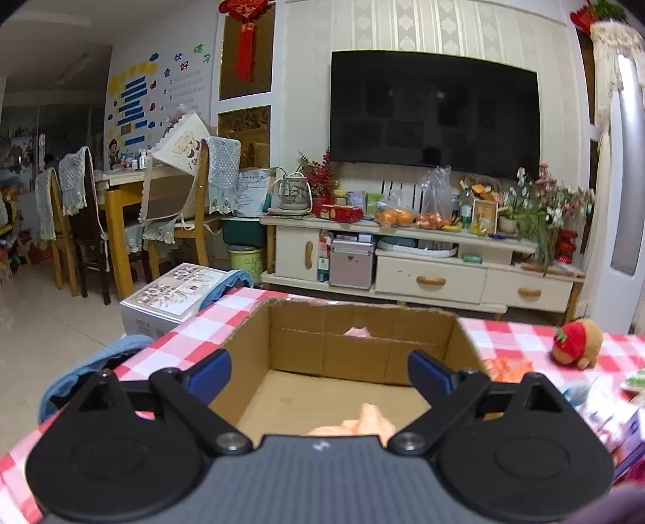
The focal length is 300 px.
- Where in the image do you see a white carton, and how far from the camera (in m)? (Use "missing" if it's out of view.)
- <173, 294>, 0.57 m
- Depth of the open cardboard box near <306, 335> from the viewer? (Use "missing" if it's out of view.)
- 0.34 m
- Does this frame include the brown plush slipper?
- no
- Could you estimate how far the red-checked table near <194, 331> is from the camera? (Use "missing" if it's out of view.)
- 0.43 m
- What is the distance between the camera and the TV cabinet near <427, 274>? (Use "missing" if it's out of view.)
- 1.32 m
